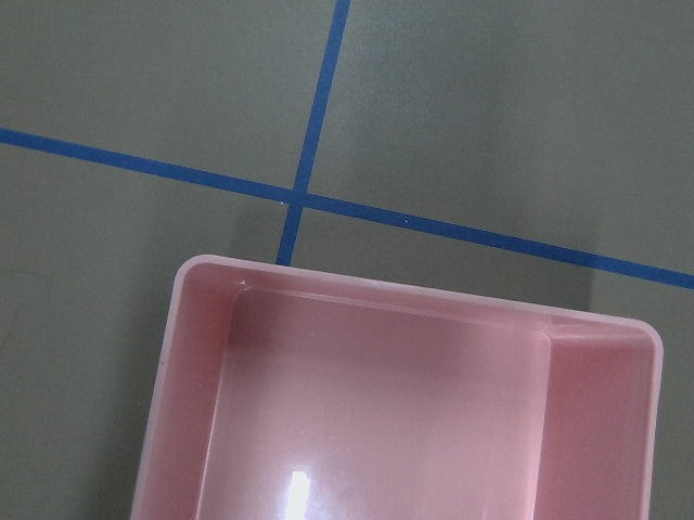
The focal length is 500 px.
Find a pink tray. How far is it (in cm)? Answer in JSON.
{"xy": [321, 395], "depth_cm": 33.6}
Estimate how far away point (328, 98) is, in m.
0.364
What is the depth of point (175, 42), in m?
0.364
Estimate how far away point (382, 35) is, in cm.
37.0
